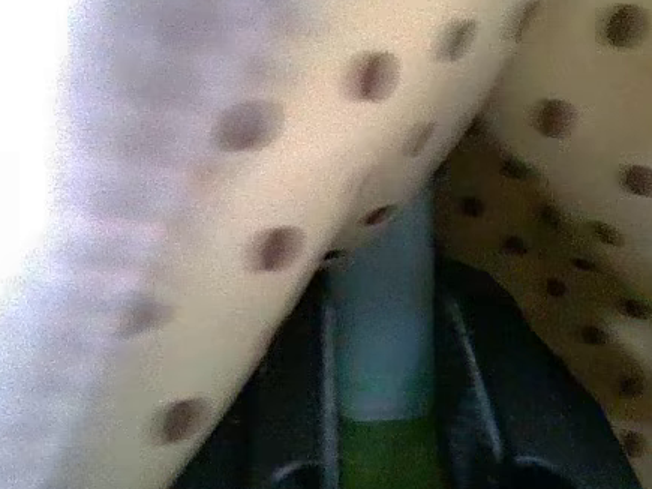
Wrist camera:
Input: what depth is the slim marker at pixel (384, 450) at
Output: 82 mm
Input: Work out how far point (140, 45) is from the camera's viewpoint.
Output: 54 mm
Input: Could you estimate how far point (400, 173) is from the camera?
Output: 66 mm
